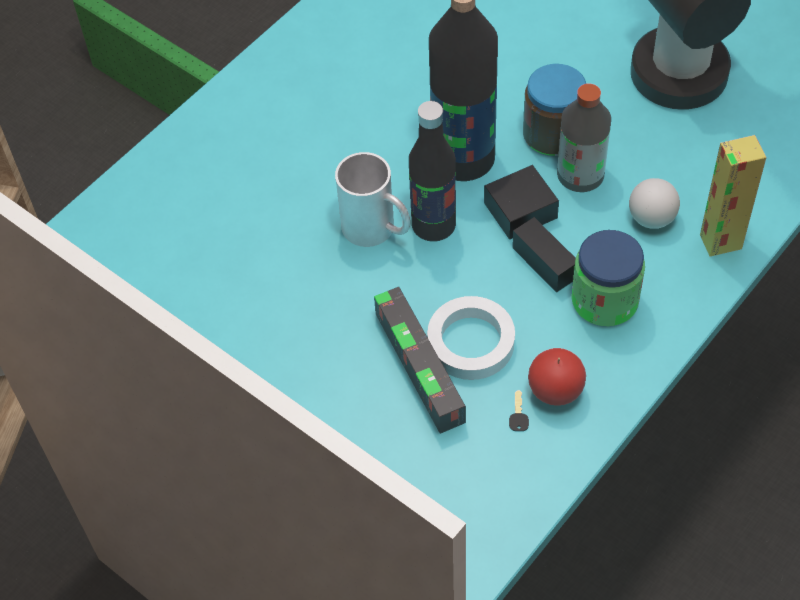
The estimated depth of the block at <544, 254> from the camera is 190 cm.
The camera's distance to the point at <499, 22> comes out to 219 cm.
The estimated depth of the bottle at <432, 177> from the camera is 186 cm.
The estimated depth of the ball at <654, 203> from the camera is 192 cm.
